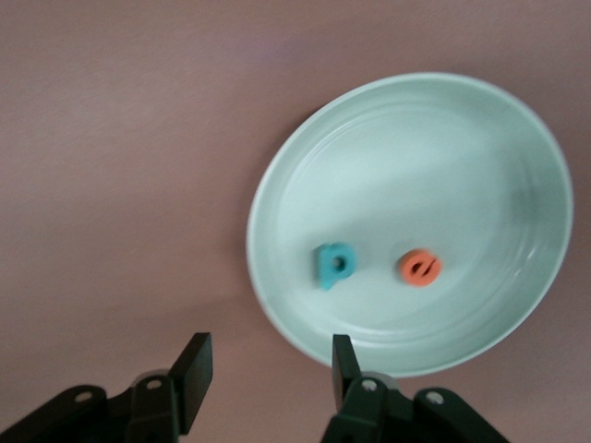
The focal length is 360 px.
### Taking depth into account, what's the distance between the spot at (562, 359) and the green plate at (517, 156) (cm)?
Roughly 17.8 centimetres.

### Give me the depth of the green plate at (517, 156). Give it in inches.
Roughly 8.5 inches.

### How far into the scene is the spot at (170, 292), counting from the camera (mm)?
Roughly 256 millimetres.

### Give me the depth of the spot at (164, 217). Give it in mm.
Roughly 238 millimetres.

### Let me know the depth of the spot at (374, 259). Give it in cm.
Roughly 24.4 centimetres.

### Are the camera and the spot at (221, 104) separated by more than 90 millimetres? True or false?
True.

